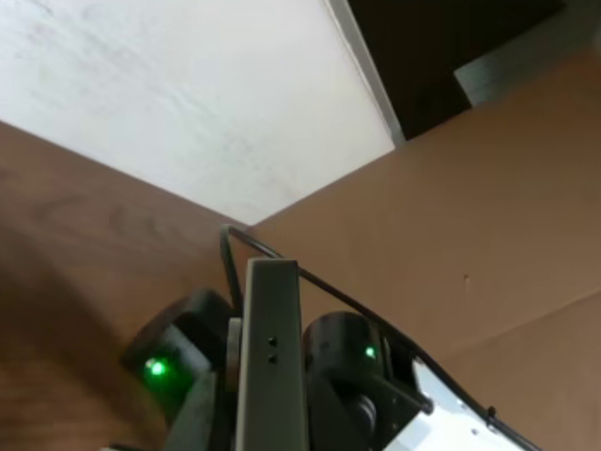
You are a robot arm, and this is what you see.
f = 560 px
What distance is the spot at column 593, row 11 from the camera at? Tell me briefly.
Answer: About 1038 millimeters.
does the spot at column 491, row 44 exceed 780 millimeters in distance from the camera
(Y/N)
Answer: Y.
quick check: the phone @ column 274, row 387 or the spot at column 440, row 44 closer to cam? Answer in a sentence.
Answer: That would be the phone @ column 274, row 387.
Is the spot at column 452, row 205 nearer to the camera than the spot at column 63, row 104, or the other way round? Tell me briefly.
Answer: The spot at column 63, row 104, I think.
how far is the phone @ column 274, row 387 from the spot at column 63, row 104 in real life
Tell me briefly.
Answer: Around 610 millimeters.
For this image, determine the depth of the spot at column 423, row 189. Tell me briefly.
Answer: 1096 millimeters or so.
